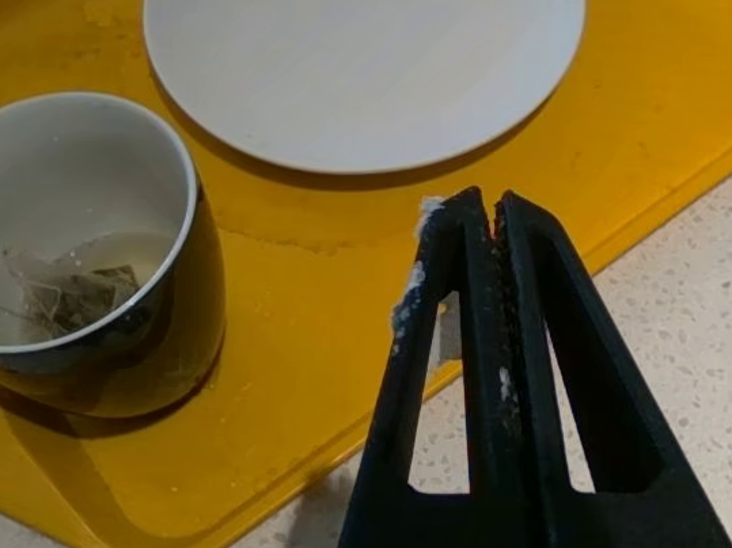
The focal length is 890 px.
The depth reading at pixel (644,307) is 34.5 cm.
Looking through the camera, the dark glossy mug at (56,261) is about 33.0 cm away.
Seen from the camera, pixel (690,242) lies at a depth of 35.8 cm.
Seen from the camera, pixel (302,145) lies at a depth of 37.1 cm.
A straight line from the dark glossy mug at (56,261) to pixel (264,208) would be 8.6 cm long.
